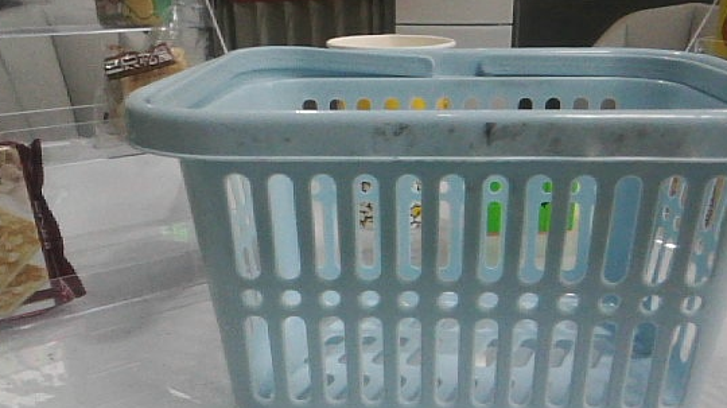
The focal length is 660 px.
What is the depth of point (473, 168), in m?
0.286
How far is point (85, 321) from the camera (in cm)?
48.9
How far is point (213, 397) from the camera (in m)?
0.399
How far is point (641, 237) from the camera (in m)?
0.299
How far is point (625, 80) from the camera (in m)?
0.458
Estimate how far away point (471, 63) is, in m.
0.467
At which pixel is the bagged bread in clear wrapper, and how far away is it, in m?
(128, 68), 0.544 m
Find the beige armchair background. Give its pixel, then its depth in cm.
(681, 27), 163.0 cm
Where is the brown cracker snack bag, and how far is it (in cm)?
(24, 263), 47.1 cm
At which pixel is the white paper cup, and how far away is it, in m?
(384, 41), 0.681 m
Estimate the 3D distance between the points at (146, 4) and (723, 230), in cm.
53.0
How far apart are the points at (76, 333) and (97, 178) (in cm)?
41.9
